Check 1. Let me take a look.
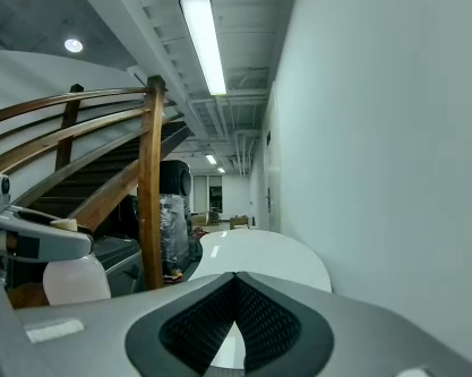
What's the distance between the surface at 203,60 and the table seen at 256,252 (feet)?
~5ft
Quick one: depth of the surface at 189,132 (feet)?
It's roughly 9ft from the lens.
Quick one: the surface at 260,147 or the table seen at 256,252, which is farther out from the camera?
The surface at 260,147.
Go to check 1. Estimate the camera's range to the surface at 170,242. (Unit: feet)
6ft from the camera.
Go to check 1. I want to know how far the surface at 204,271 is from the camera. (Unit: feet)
2ft.
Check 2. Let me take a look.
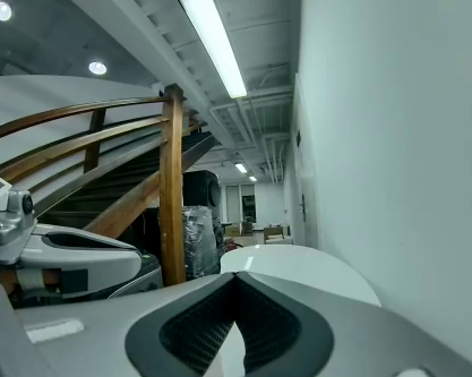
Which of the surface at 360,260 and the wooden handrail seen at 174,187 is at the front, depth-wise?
That's the surface at 360,260.
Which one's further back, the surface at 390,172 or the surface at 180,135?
The surface at 180,135 sits farther back.
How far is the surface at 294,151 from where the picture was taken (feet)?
Somewhere near 7ft.
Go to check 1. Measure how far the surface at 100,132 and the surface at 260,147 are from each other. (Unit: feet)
They're about 8ft apart.
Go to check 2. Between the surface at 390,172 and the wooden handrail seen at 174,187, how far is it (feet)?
roughly 5ft
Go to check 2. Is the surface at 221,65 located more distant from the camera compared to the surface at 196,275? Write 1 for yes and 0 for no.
0
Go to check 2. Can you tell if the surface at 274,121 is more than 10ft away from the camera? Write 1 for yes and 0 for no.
0
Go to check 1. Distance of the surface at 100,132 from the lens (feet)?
7ft.
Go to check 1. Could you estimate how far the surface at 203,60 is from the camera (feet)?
4ft or so.
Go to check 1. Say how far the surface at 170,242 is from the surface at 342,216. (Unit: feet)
Just about 6ft.
